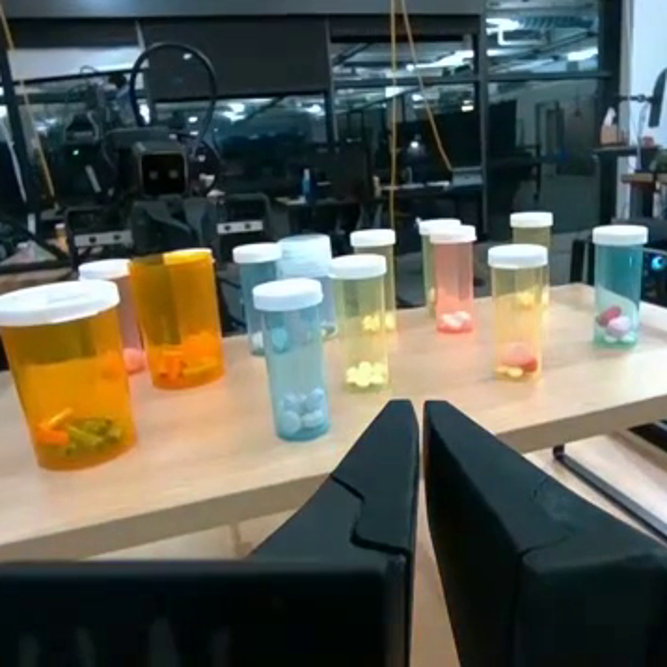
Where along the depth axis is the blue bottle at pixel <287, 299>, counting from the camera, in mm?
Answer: 227 mm
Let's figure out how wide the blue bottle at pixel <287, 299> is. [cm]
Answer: 2.2 cm
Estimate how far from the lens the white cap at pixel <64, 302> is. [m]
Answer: 0.225 m
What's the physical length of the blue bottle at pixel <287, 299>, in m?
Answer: 0.065 m
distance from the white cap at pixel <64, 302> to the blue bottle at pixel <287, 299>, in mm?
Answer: 83 mm
